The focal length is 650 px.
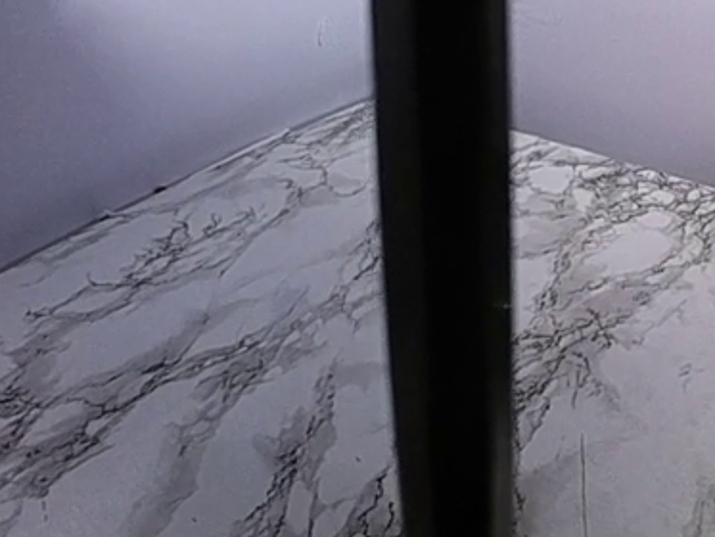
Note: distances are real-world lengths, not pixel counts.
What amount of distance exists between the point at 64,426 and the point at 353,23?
1.811ft

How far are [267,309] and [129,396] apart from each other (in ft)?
0.344

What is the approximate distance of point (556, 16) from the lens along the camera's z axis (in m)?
0.619

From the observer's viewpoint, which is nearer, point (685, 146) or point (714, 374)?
point (714, 374)

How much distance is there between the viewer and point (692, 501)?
10.20 inches

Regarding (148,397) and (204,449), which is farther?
(148,397)

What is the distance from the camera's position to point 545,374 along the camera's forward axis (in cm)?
34.2

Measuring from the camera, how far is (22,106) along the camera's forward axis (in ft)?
1.528

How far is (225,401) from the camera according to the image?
1.125 feet

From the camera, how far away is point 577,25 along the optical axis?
0.608 metres

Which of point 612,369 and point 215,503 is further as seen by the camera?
point 612,369

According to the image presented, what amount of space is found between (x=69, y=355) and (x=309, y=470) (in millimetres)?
179

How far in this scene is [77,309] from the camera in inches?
16.50

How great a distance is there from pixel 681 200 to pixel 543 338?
0.751 feet

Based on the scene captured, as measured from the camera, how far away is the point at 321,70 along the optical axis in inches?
27.62

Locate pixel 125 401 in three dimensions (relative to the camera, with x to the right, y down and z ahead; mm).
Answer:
(-131, 75, 345)

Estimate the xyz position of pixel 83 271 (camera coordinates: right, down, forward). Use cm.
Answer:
(-20.6, 0.4, 45.8)

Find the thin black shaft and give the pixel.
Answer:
(441, 233)
